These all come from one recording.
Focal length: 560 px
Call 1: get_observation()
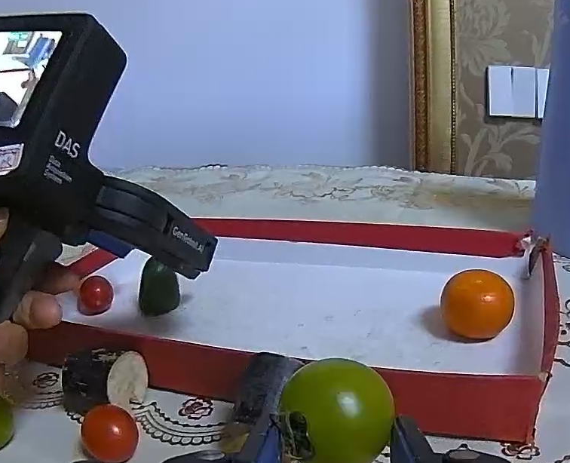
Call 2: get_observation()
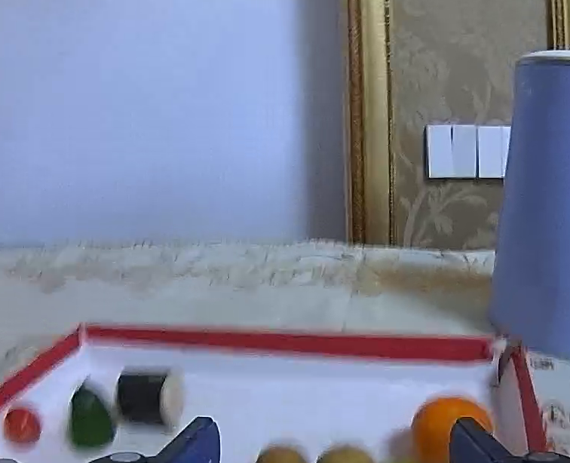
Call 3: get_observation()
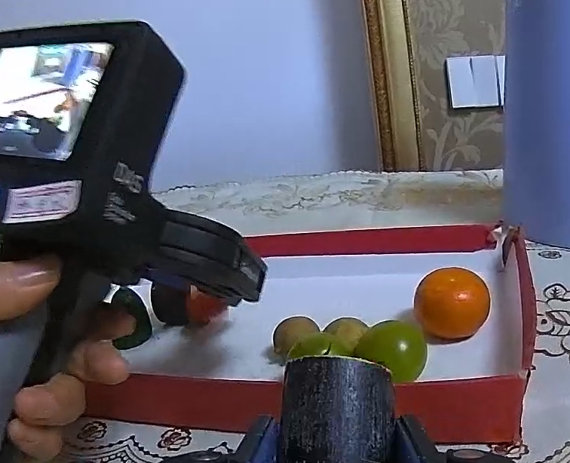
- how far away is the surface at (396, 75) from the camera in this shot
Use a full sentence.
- The depth at the surface at (396, 75) is 92.6cm.
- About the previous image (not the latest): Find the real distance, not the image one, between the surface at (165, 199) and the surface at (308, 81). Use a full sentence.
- The surface at (308, 81) lies at a distance from the surface at (165, 199) of about 34.5cm.
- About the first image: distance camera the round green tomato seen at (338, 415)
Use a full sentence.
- Seen from the camera, the round green tomato seen at (338, 415) lies at a depth of 12.7cm.
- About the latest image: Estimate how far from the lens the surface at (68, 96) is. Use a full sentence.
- The z-distance from the camera to the surface at (68, 96) is 17.4cm.
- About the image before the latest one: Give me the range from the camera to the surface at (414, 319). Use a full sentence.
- The z-distance from the camera to the surface at (414, 319) is 47.7cm.
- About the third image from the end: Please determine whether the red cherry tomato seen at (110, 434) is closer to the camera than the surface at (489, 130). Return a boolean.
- True
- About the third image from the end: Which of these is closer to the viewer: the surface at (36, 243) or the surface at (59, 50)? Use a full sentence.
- Comparing the surface at (36, 243) and the surface at (59, 50), the smaller distance from the camera belongs to the surface at (59, 50).
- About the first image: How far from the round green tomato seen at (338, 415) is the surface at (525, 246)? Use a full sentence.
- The straight-line distance between the surface at (525, 246) and the round green tomato seen at (338, 415) is 29.7cm.
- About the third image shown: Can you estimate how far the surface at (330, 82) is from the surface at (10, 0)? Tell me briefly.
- Straight-line distance, the surface at (10, 0) to the surface at (330, 82): 72.7cm.
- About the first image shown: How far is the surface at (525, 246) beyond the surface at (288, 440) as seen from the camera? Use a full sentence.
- The difference in camera distance, the surface at (525, 246) minus the surface at (288, 440), is 24.6cm.
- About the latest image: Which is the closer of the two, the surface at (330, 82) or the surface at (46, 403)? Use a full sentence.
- Checking the surface at (330, 82) against the surface at (46, 403), the one with less depth is the surface at (46, 403).
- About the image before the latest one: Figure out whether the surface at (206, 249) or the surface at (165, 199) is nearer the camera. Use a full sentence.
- In the comparison between the surface at (165, 199) and the surface at (206, 249), the closer to the camera is the surface at (206, 249).
